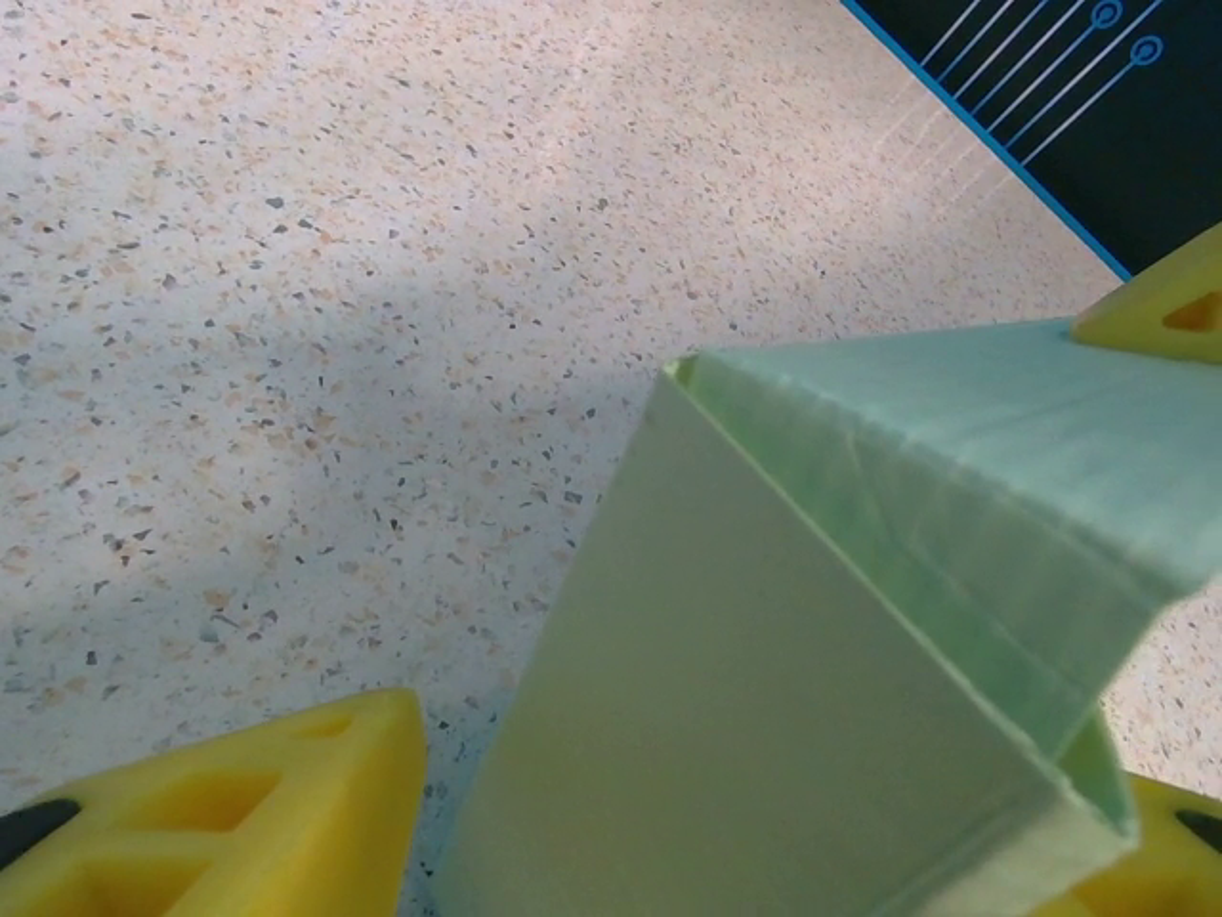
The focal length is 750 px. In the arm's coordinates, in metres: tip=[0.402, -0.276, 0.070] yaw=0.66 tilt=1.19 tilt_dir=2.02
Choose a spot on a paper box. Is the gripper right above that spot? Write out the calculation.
Paper box: at (871, 568)
Where the gripper would land: (621, 730)
Gap right in the image ≈ -0.006 m (measured parallel to the ground, though from here the point appears right of the landing spot)
Gap up in the image ≈ -0.003 m
Image right, in the arm's axes = (cos(yaw), sin(yaw)) = (cos(0.66), sin(0.66)) = (0.790, 0.613)
Image up, in the arm's axes = (-sin(yaw), cos(yaw)) = (-0.613, 0.790)
Move = gap right * image right + gap up * image up = -0.006 * (0.790, 0.613) + (-0.003) * (-0.613, 0.790) = (-0.003, -0.006) m
New position = tip + move = (0.402, -0.276) + (-0.003, -0.006) = (0.399, -0.282) m
Length of the move = sqrt((-0.003)^2 + (-0.006)^2) = 0.007 m
Lined up (within 0.02 m)? 0.007 < 0.02, so yes
